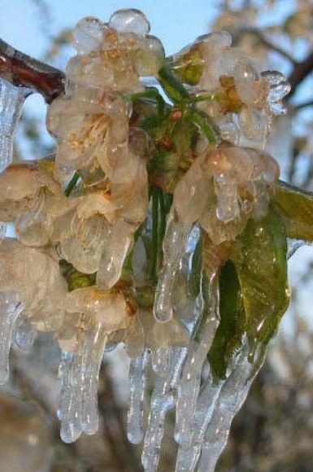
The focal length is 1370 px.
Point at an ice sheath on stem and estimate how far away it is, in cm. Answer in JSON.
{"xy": [196, 361], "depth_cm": 39.2}
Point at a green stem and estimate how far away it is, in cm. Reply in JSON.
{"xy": [154, 236], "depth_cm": 39.3}
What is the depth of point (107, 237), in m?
0.385
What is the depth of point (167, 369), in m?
0.409
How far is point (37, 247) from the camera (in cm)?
39.9
